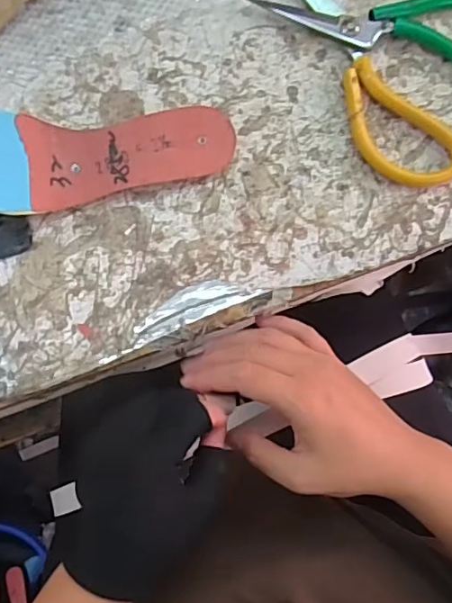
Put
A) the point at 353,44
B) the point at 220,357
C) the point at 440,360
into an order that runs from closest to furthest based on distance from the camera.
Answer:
the point at 220,357, the point at 353,44, the point at 440,360

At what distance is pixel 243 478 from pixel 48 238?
22.2 cm

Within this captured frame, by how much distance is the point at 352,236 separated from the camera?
0.373 metres

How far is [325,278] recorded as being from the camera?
36.8 cm

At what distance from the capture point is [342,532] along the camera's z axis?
0.365m

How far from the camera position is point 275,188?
0.380 metres

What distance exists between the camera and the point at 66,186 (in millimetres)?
380

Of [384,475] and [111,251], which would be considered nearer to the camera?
[384,475]

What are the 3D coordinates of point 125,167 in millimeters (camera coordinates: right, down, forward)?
(-68, -90, 375)

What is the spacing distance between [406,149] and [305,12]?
118 mm

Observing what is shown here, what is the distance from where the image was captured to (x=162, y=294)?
371mm

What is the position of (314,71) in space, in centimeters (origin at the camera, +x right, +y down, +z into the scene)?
(6.2, -15.8, 39.1)

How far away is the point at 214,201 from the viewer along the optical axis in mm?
380

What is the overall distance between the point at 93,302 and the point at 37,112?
0.142m

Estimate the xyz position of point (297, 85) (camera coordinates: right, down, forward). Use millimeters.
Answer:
(50, -149, 390)

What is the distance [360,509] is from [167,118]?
0.313 m

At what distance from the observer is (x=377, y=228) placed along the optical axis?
0.373 m

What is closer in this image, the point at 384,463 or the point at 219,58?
the point at 384,463

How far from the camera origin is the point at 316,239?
374 millimetres

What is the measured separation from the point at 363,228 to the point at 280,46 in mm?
141

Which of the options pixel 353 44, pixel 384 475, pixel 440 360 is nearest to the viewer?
pixel 384 475

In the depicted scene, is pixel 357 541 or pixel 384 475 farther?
pixel 357 541

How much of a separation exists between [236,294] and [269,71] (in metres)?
0.159
